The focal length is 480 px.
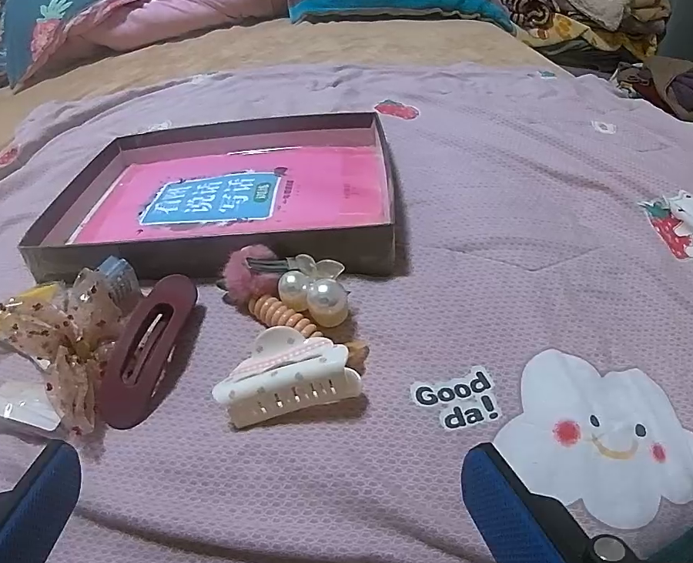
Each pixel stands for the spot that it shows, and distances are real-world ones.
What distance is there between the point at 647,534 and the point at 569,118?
1.700ft

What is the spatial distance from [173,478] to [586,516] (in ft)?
0.708

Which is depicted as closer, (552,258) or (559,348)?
(559,348)

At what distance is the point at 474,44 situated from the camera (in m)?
0.916

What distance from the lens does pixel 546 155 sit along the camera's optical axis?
1.505 ft

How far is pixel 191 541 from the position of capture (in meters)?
0.193

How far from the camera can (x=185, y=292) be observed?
0.297 meters

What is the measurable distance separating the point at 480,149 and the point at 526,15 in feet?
4.431

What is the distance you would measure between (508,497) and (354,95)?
607 mm

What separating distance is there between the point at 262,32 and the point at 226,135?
791mm

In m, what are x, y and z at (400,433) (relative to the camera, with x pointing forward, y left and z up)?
(0.238, -0.029, -0.079)

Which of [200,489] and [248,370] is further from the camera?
[248,370]

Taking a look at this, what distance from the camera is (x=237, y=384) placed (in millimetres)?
239

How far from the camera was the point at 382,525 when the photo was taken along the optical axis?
202 millimetres

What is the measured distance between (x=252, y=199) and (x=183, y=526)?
29.1 cm

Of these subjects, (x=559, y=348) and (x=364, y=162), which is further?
(x=364, y=162)

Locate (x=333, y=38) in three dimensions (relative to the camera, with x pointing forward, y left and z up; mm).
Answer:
(979, 13, 553)

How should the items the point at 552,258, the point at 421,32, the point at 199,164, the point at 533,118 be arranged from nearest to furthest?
the point at 552,258 < the point at 199,164 < the point at 533,118 < the point at 421,32

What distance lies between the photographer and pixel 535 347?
0.274 meters

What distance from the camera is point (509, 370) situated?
0.865 feet

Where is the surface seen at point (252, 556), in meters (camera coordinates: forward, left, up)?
(0.192, 0.040, -0.129)

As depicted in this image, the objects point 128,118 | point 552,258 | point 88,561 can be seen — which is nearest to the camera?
point 88,561

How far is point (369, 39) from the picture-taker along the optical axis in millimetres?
953
